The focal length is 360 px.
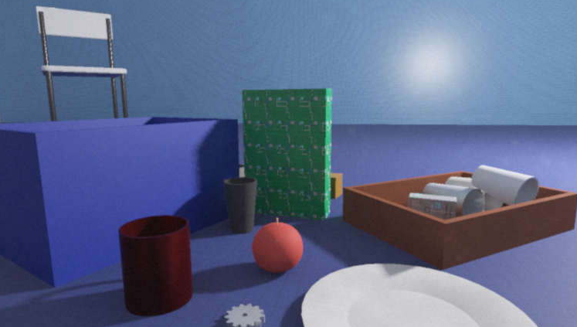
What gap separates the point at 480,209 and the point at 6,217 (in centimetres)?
89.0

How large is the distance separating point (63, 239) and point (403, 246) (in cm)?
53.6

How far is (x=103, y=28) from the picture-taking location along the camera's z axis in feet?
7.884

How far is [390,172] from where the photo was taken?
1295mm

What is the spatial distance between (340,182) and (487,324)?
23.34 inches

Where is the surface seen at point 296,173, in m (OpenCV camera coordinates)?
(0.017, 0.022, 0.786)

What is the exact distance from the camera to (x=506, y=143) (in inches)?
84.16

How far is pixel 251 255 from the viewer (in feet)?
1.992

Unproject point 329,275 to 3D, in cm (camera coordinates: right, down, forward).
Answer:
(5.8, 15.8, 50.4)

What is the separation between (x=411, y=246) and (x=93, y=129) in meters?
0.540

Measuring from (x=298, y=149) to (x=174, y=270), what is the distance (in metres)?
0.407

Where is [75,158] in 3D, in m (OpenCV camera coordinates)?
(-0.307, -0.007, 0.509)

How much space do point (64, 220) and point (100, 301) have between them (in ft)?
0.421

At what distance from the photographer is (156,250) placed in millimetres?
423

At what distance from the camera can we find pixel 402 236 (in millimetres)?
624

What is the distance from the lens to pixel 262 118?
790 mm

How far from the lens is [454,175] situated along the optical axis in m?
0.910

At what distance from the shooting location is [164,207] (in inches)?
25.54
